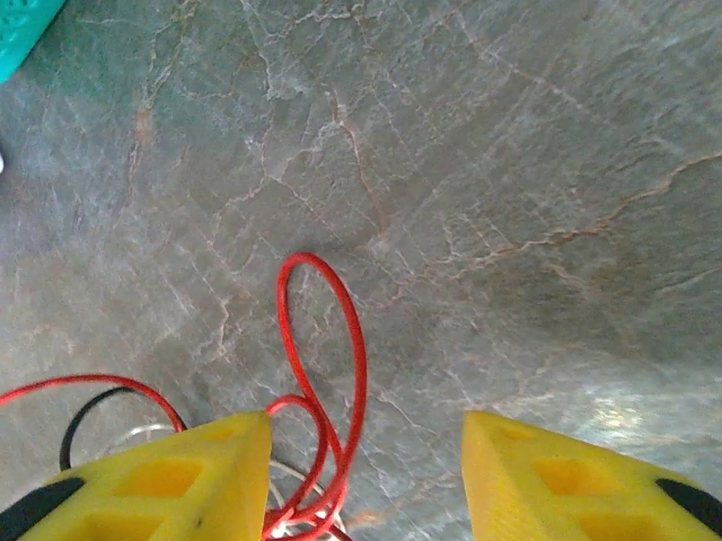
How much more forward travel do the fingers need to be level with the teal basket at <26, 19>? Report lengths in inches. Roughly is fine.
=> Ignoring sideways offset, the teal basket at <26, 19> is ahead of the fingertips along the approach axis by 4 inches.
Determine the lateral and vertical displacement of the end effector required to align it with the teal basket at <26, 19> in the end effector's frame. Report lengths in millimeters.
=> To center the teal basket at <26, 19> on the tool axis, the gripper moves 116 millimeters to the left and 83 millimeters up.
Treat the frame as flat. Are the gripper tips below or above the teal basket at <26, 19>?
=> In the frame, the gripper tips are below the teal basket at <26, 19>.
